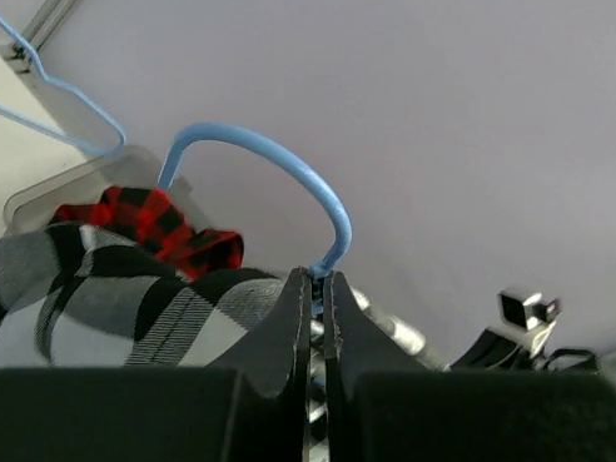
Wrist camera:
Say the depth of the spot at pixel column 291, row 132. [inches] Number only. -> 32.0
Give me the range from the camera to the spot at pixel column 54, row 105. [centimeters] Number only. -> 88.7
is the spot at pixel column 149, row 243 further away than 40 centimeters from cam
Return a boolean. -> true
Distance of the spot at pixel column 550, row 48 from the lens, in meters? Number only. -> 0.644
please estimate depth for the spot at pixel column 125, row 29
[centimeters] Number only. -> 83.2
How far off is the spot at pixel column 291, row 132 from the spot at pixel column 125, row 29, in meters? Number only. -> 0.339
